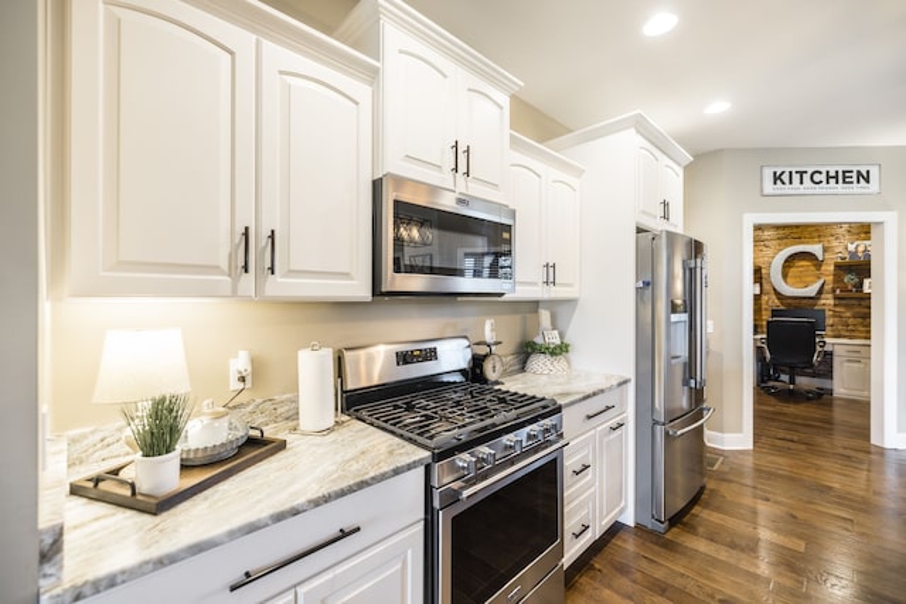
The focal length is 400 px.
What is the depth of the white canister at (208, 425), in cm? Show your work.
Endpoints: (184, 430), (229, 430)
True span ≈ 12.3 cm
Span in the image = 229 − 184 = 45 px
Distance = focal length × true span ÷ span in the image = 400 × 12.3 ÷ 45 = 109.3 cm
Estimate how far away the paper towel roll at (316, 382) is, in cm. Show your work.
Endpoints: (315, 343), (317, 432)
True span ≈ 31.0 cm
Span in the image = √((317 − 315)² + (432 − 343)²) = 89 px
Distance = focal length × true span ÷ span in the image = 400 × 31.0 ÷ 89 = 139.3 cm
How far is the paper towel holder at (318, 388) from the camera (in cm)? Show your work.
Endpoints: (318, 343), (316, 434)
True span ≈ 32.9 cm
Span in the image = √((318 − 316)² + (434 − 343)²) = 91 px
Distance = focal length × true span ÷ span in the image = 400 × 32.9 ÷ 91 = 144.6 cm
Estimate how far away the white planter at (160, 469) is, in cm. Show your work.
Endpoints: (178, 448), (136, 492)
True span ≈ 14.0 cm
Span in the image = √((178 − 136)² + (492 − 448)²) = 61 px
Distance = focal length × true span ÷ span in the image = 400 × 14.0 ÷ 61 = 91.8 cm
